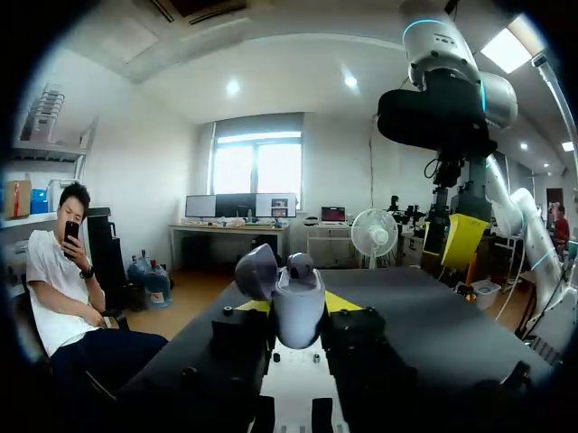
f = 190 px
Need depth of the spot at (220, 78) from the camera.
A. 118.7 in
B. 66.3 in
B
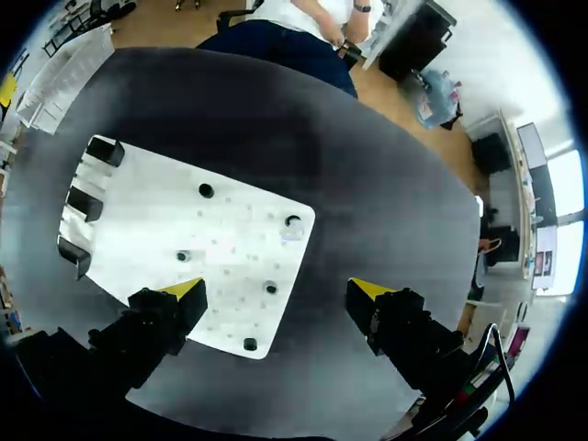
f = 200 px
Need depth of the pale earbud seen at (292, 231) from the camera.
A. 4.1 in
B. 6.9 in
B
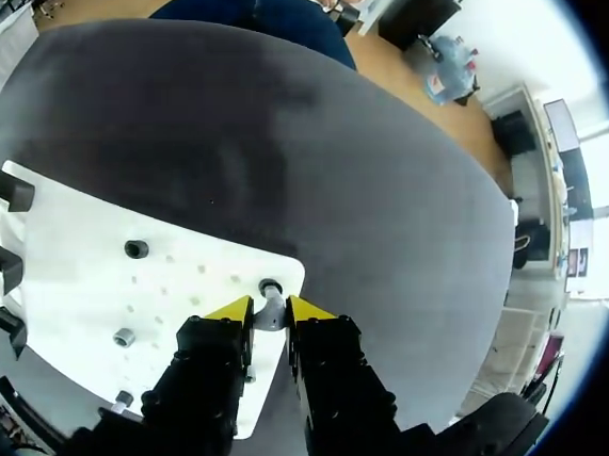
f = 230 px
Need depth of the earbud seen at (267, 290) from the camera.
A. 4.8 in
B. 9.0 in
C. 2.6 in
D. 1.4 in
A
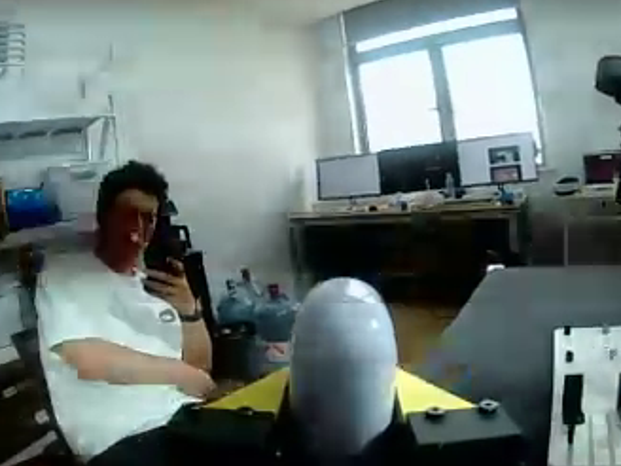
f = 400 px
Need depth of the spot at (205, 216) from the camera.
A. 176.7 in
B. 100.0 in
B
